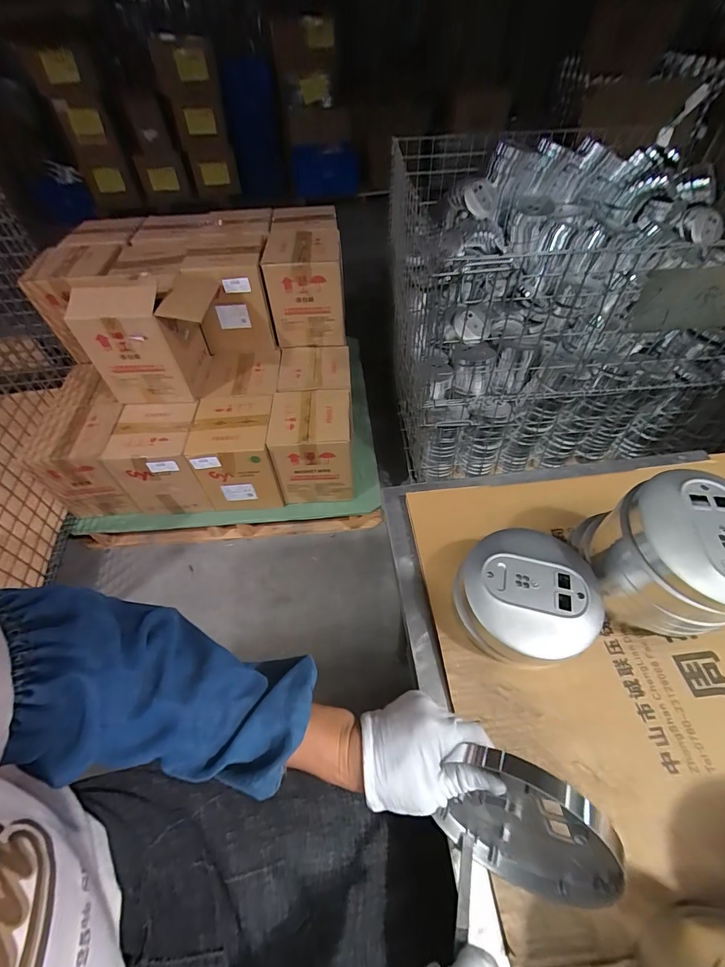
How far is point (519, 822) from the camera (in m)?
0.275
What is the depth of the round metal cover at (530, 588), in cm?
41.2
